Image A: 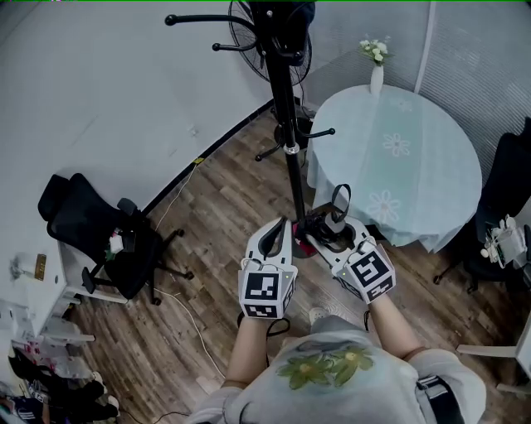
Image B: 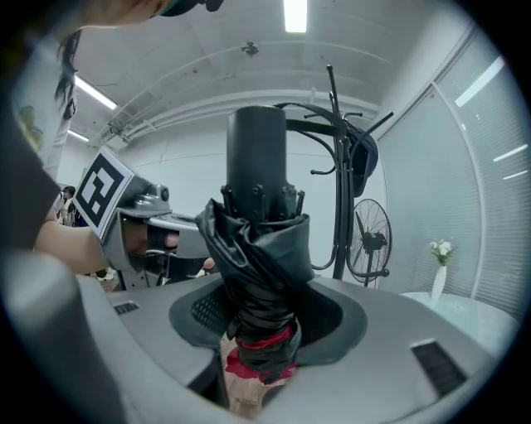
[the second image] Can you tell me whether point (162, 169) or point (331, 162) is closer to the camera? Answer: point (331, 162)
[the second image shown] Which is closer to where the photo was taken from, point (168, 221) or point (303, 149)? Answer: point (168, 221)
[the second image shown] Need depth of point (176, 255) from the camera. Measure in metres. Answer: 0.10 m
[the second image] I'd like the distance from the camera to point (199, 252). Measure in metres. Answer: 0.12 m
